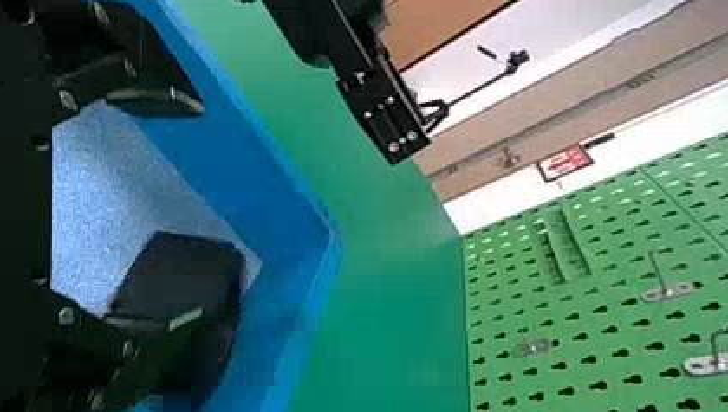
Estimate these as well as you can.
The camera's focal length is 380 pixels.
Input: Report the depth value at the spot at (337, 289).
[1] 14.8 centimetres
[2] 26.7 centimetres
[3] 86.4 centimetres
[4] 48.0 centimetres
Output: 4
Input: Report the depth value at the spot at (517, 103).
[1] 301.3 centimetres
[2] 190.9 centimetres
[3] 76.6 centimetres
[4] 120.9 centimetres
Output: 2
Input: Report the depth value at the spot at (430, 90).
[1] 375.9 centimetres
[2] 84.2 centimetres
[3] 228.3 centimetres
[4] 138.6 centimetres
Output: 3
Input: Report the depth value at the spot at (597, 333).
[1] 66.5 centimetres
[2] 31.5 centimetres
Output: 1
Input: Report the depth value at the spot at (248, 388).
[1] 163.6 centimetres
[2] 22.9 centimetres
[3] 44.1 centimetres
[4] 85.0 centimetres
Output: 2
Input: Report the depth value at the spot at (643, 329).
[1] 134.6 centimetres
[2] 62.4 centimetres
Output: 2
